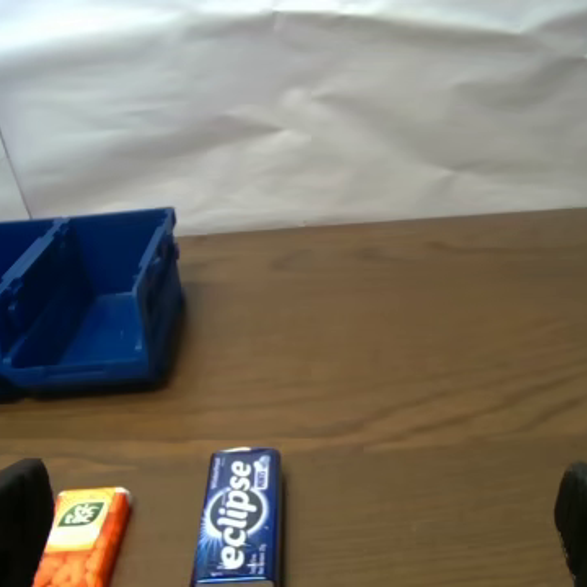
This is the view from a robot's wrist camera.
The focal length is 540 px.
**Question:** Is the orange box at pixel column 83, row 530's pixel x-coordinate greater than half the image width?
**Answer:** No.

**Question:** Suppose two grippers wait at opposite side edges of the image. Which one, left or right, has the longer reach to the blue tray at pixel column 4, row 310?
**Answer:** Right.

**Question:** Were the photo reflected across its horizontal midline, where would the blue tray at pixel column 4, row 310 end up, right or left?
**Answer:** Left.

